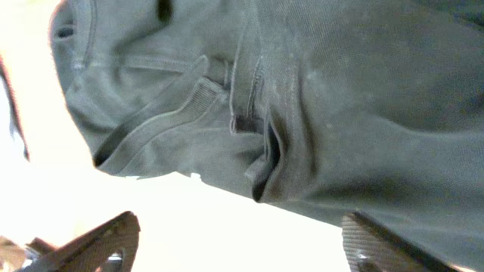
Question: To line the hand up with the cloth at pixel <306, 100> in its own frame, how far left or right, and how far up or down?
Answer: right by 0.039 m and up by 0.029 m

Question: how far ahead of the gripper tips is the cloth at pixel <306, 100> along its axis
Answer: ~0.069 m

